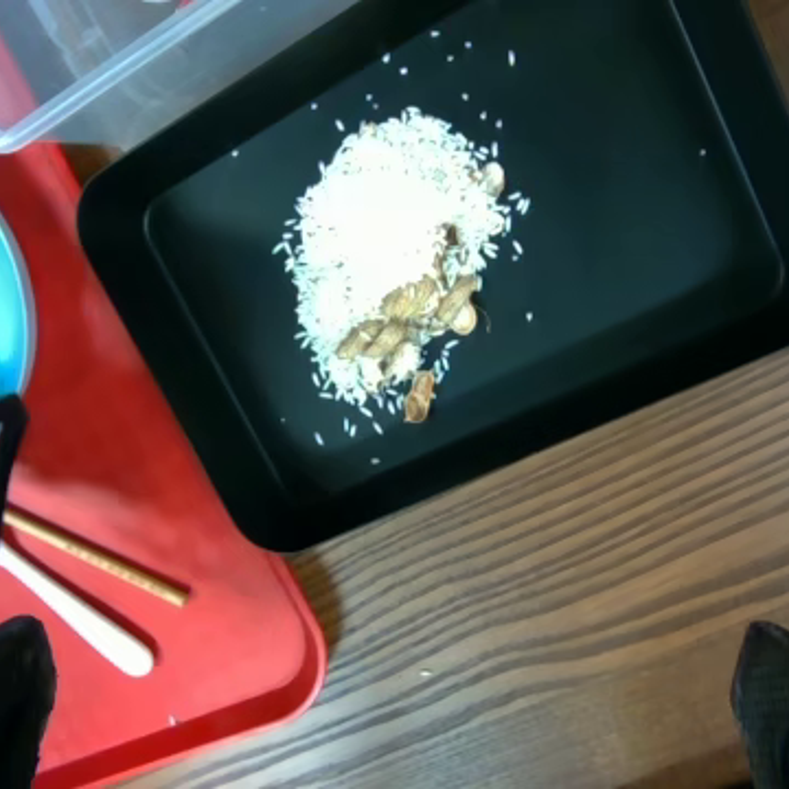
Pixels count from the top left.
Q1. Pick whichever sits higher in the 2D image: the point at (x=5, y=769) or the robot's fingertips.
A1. the robot's fingertips

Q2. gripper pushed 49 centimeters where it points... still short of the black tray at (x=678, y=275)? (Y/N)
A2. N

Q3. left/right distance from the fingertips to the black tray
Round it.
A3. 12 centimeters right

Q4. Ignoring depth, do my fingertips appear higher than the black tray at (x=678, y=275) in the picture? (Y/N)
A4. N

